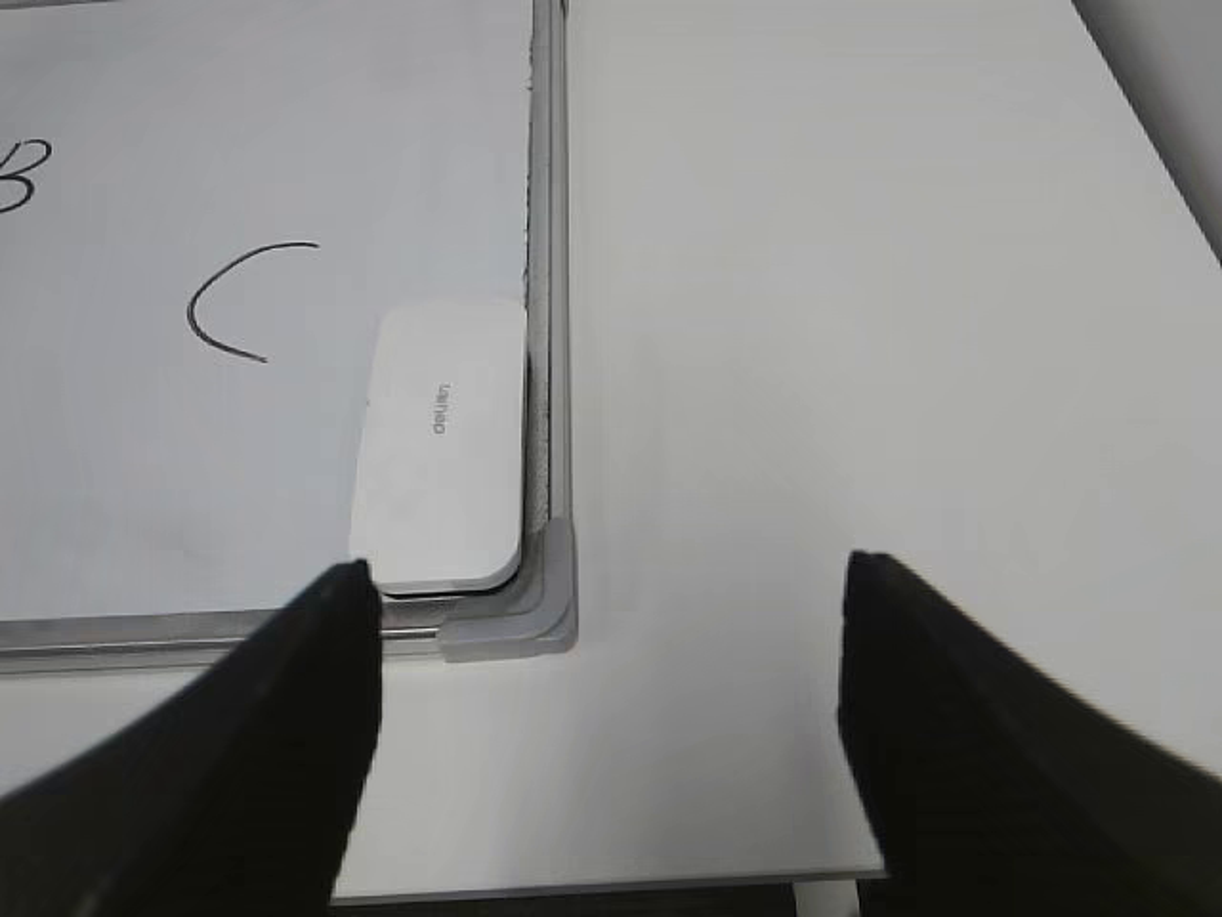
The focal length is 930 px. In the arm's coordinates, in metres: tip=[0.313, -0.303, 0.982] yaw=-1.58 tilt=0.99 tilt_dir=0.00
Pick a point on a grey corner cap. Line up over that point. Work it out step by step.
Grey corner cap: at (527, 621)
Where the gripper would land: (612, 851)
Error right in the picture ≈ -0.028 m
Error up in the picture ≈ 0.072 m
Picture right, in the arm's axes = (cos(yaw), sin(yaw)) = (cos(-1.58), sin(-1.58)) = (-0.009, -1.000)
Picture up, in the arm's axes = (-sin(yaw), cos(yaw)) = (1.000, -0.009)
Move = error right * picture right + error up * picture up = -0.028 * (-0.009, -1.000) + 0.072 * (1.000, -0.009) = (0.072, 0.027) m
Target = tip + move = (0.313, -0.303) + (0.072, 0.027) = (0.385, -0.276) m
Length of the move = sqrt(0.072^2 + 0.027^2) = 0.077 m
Lined up already (within 0.02 m)? 0.077 >= 0.02, so no
